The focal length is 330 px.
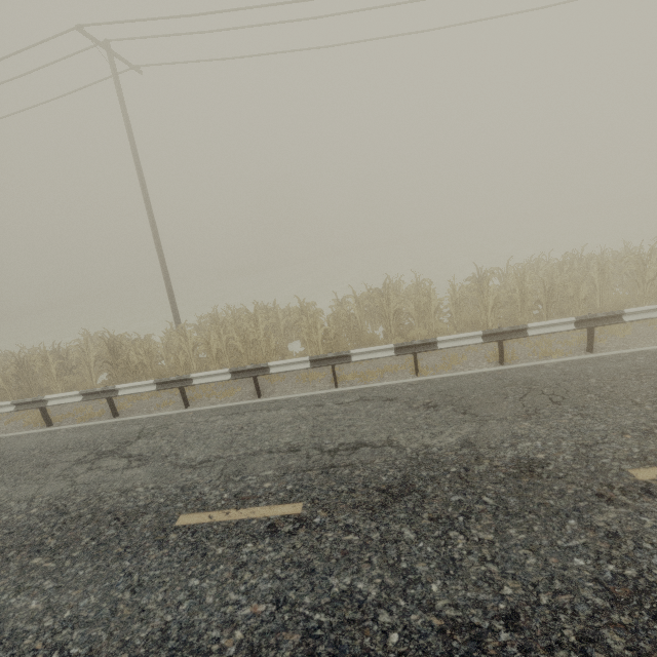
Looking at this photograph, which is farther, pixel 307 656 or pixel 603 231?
pixel 603 231

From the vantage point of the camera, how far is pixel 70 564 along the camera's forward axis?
4.16 meters

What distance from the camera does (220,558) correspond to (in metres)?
3.86

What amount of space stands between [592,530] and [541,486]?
25.8 inches

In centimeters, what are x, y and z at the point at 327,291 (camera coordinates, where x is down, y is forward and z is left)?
(-314, 2750, 4)

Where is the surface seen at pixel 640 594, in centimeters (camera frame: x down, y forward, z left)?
(228, 281, -267)

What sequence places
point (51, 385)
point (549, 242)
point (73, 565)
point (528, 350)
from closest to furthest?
point (73, 565)
point (528, 350)
point (51, 385)
point (549, 242)

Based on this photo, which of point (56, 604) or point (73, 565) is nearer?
point (56, 604)

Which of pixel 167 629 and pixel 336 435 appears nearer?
pixel 167 629

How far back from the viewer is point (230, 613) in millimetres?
3256

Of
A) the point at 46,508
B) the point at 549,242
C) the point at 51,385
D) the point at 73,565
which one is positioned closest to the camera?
the point at 73,565

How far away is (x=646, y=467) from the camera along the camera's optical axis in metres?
4.02

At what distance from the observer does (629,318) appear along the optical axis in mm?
7199

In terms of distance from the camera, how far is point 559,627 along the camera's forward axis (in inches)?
106

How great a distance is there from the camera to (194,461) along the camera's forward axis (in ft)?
19.2

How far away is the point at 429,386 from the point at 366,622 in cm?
477

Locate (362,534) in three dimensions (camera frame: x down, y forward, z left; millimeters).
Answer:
(2402, 3834, -401)

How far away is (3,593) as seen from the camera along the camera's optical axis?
3922mm

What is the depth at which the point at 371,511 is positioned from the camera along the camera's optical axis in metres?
4.11

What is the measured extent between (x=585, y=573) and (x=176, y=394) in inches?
378

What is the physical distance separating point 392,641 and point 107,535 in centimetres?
397

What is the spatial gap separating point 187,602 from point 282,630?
3.73ft
